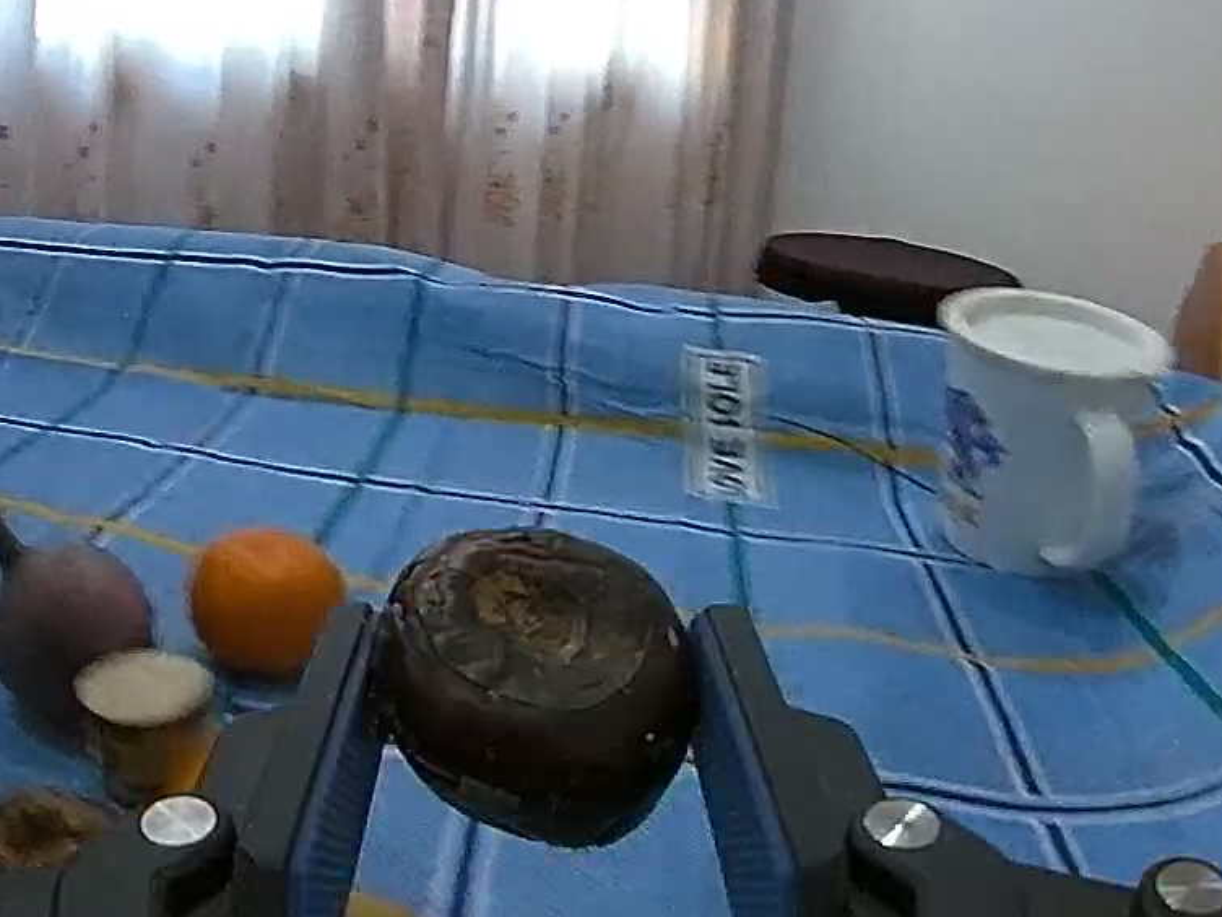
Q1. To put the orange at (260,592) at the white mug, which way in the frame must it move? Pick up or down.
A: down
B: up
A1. B

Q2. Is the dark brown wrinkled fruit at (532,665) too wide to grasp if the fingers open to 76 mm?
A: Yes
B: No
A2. B

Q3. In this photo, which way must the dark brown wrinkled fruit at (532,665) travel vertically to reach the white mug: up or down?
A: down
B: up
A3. B

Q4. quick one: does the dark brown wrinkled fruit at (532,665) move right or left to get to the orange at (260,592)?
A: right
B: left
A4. B

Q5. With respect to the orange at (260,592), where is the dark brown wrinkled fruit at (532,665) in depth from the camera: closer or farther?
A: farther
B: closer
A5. B

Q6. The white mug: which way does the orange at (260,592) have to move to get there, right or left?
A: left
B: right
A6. B

